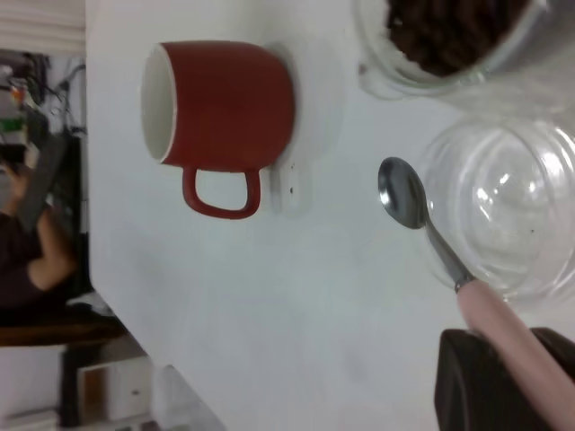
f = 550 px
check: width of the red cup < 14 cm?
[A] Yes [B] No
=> A
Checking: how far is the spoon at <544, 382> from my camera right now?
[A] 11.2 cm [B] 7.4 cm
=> A
